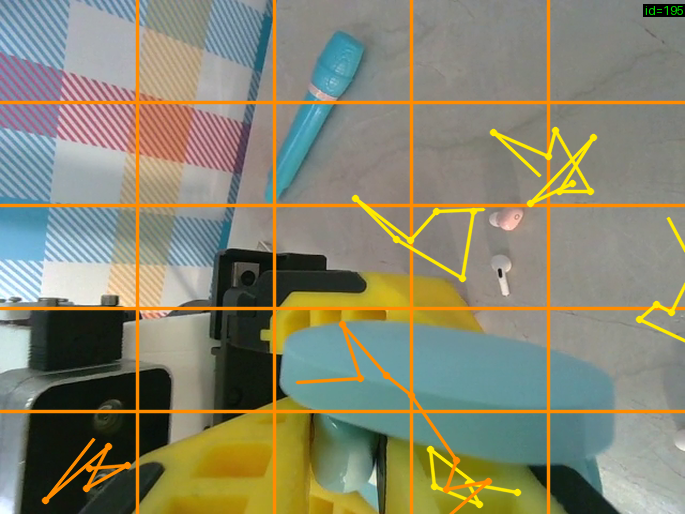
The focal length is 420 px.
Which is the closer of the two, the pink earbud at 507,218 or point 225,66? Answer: the pink earbud at 507,218
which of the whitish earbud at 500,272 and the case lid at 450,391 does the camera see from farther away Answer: the whitish earbud
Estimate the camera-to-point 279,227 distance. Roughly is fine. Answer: 23 in
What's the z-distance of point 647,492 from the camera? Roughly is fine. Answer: 10 in
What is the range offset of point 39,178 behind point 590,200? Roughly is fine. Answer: 10 in
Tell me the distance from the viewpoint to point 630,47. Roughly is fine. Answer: 11 in
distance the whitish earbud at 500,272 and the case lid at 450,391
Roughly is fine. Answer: 12 in
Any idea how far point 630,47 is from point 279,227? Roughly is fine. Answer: 17 in
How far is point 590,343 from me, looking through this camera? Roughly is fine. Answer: 12 in
